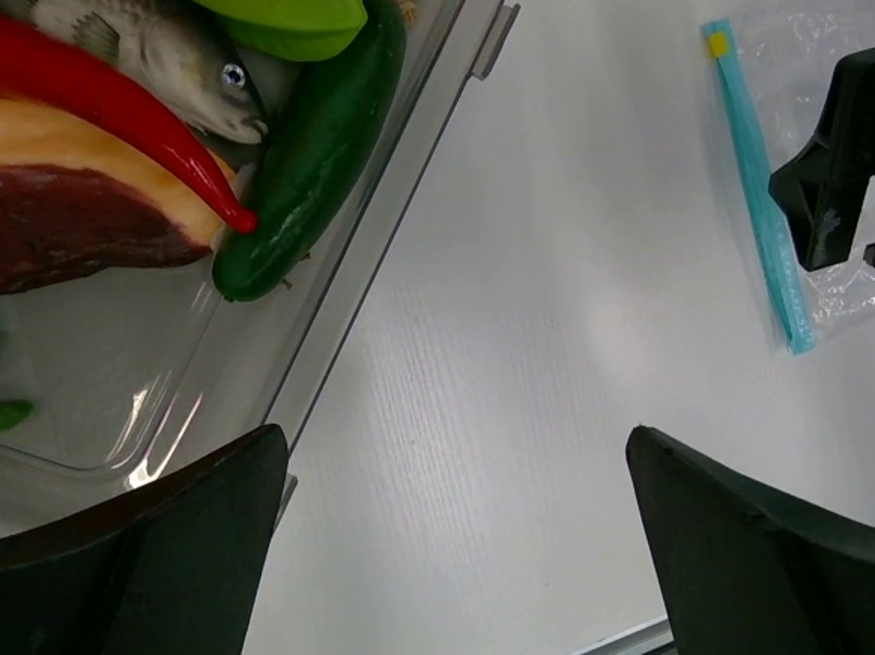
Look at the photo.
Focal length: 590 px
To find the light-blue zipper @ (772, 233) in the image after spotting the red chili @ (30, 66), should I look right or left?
right
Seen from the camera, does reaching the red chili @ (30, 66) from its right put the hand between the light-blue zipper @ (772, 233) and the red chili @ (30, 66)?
yes
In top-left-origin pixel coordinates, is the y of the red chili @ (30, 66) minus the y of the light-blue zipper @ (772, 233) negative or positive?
negative
